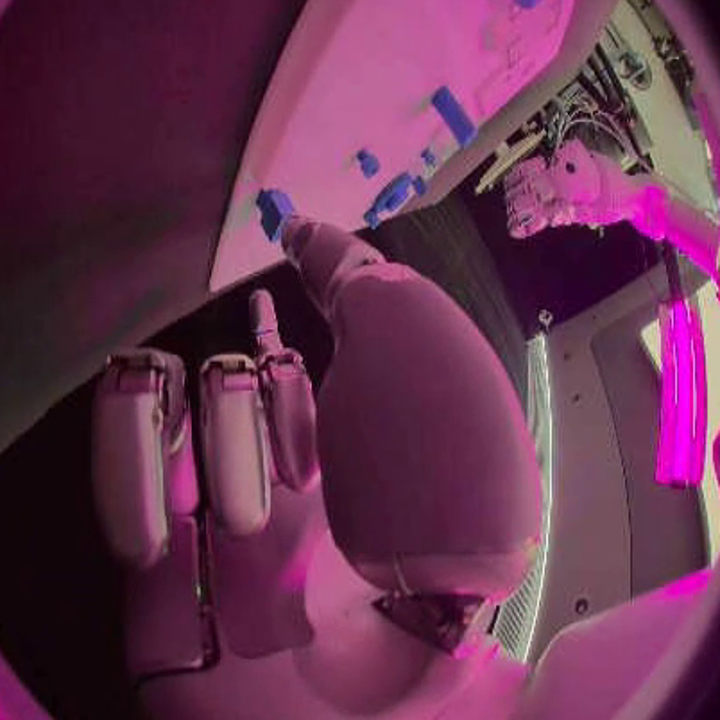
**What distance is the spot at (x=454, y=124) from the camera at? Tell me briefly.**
In this image, the depth of the spot at (x=454, y=124) is roughly 13.0 centimeters.

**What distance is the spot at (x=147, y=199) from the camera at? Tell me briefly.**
In this image, the depth of the spot at (x=147, y=199) is roughly 7.3 centimeters.

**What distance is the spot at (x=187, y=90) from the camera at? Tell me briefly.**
In this image, the depth of the spot at (x=187, y=90) is roughly 5.0 centimeters.

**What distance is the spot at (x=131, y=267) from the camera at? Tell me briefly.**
In this image, the depth of the spot at (x=131, y=267) is roughly 9.4 centimeters.

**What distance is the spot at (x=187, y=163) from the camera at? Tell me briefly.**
In this image, the depth of the spot at (x=187, y=163) is roughly 7.6 centimeters.

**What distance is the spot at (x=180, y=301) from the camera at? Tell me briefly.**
In this image, the depth of the spot at (x=180, y=301) is roughly 16.4 centimeters.

